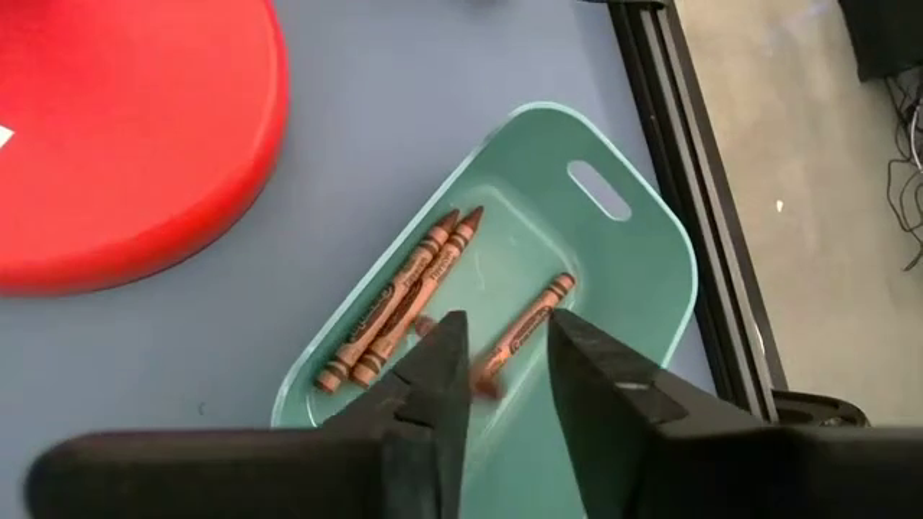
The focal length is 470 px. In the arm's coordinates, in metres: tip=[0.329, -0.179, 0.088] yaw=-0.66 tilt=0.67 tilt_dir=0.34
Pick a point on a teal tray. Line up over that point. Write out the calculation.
Teal tray: pixel (563, 224)
Where the gripper would land: (398, 342)
Offset right in the picture: about 0.073 m
Offset up in the picture: about 0.054 m
Picture right, in the arm's axes = (cos(yaw), sin(yaw)) = (cos(-0.66), sin(-0.66)) = (0.790, -0.613)
Picture up, in the arm's axes = (-sin(yaw), cos(yaw)) = (0.613, 0.790)
Move = offset right * picture right + offset up * picture up = 0.073 * (0.790, -0.613) + 0.054 * (0.613, 0.790) = (0.091, -0.002) m
New position = tip + move = (0.329, -0.179) + (0.091, -0.002) = (0.420, -0.181) m
Length of the move = sqrt(0.091^2 + (-0.002)^2) = 0.091 m
Lined up to begin with (within 0.02 m)? 0.091 >= 0.02, so no
